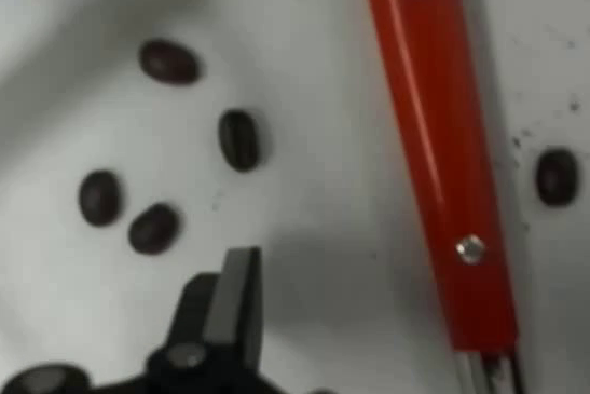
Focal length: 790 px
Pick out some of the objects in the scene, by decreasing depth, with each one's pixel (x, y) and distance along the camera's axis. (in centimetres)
- dark brown bean: [153, 231], 16.1 cm
- dark brown bean: [99, 194], 16.1 cm
- dark brown bean: [164, 60], 15.7 cm
- dark brown bean: [557, 170], 15.7 cm
- dark brown bean: [237, 131], 15.7 cm

